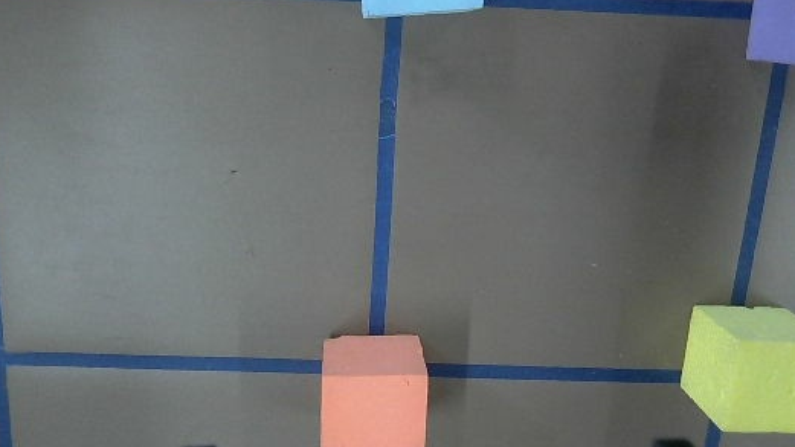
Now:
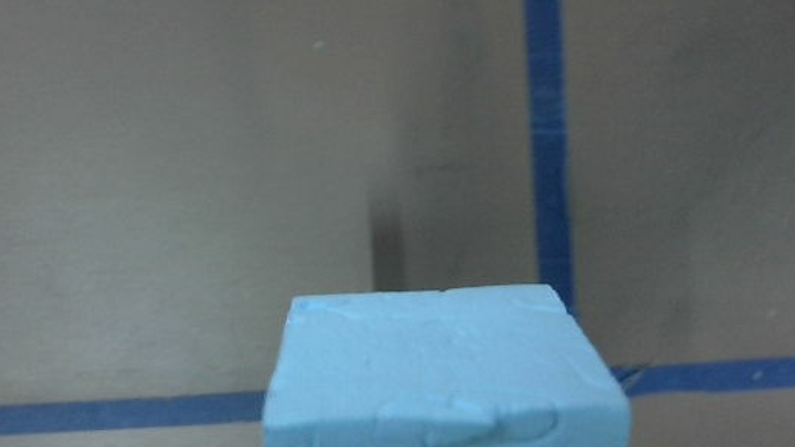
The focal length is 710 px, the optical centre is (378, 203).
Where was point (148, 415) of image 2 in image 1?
out of view
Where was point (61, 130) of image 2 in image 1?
out of view
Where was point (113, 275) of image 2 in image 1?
out of view
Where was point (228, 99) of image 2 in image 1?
out of view
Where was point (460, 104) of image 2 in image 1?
out of view
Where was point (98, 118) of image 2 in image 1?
out of view
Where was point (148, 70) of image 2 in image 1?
out of view
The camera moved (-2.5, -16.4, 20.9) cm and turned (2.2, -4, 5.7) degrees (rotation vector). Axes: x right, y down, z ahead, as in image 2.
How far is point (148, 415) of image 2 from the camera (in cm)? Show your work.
In image 1: out of view, so can't triangulate
Depth by eye ≈ 21.5 cm
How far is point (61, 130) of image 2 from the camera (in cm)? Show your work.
In image 1: out of view, so can't triangulate
Depth by eye ≈ 19.9 cm
